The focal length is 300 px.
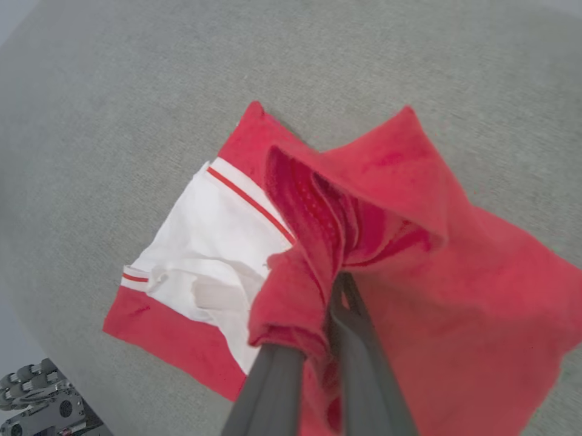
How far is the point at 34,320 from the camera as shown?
27.4cm

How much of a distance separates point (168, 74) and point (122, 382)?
0.262 metres

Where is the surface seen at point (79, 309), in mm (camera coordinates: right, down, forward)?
(-173, 75, 256)

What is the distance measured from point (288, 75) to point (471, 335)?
9.03 inches

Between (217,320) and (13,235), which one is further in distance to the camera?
(13,235)

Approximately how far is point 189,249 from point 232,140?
0.084 m

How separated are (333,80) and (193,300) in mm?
194

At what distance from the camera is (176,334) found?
0.686 ft

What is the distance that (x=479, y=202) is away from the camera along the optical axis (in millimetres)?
181

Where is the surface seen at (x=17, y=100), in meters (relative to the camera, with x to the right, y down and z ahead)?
(-0.304, -0.131, 0.344)

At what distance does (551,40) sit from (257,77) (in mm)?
241

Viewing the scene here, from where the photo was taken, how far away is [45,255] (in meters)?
0.282

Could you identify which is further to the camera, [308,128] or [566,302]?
[308,128]

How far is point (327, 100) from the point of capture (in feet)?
0.762

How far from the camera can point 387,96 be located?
22.1 cm

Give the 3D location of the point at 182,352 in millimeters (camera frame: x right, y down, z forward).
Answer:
(-73, 91, 207)

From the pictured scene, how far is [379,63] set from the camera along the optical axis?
0.768 feet

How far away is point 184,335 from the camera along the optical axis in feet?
0.679

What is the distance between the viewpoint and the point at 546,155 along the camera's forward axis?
0.181 metres

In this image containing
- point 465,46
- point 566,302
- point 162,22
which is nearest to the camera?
point 566,302

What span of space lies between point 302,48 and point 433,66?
111 mm

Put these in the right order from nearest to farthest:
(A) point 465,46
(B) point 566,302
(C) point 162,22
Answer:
(B) point 566,302, (A) point 465,46, (C) point 162,22

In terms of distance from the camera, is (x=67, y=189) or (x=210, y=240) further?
(x=67, y=189)
